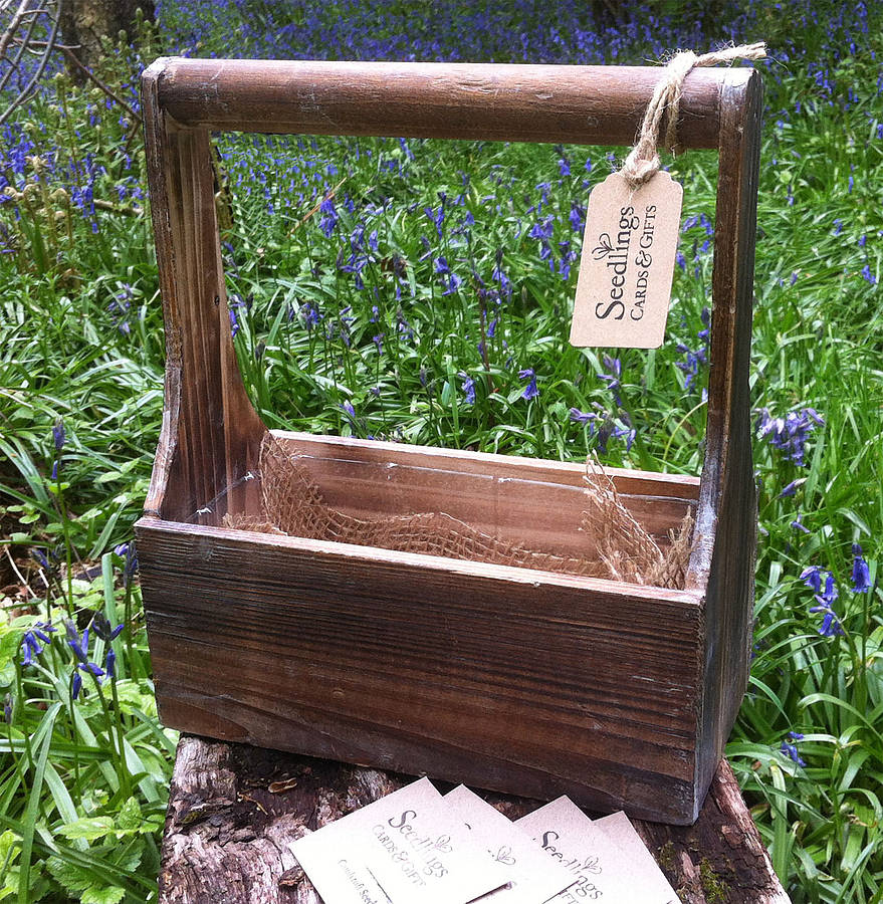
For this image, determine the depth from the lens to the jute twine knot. 69 centimeters
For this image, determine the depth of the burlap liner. 89 centimeters
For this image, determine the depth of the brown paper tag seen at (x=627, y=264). 73 centimeters
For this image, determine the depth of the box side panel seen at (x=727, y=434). 72 centimeters
